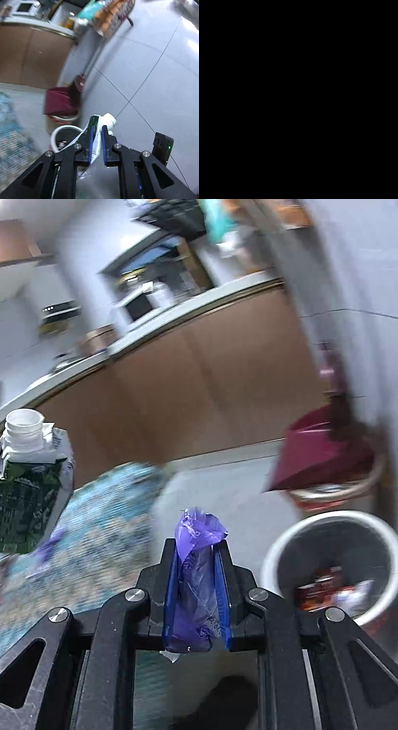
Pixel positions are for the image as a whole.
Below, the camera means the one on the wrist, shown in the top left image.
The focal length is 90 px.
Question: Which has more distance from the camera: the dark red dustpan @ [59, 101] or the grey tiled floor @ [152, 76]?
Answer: The dark red dustpan.

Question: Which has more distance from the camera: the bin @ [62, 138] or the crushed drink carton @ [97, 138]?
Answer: The bin.

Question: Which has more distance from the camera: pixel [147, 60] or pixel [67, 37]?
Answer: Pixel [67, 37].

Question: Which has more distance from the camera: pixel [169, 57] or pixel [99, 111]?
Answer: Pixel [99, 111].

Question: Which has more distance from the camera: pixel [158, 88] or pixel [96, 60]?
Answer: Pixel [96, 60].

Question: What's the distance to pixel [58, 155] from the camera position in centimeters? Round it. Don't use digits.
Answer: Seven centimetres.

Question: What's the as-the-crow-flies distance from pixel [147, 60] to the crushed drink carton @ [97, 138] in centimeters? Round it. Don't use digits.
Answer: Forty-three centimetres.

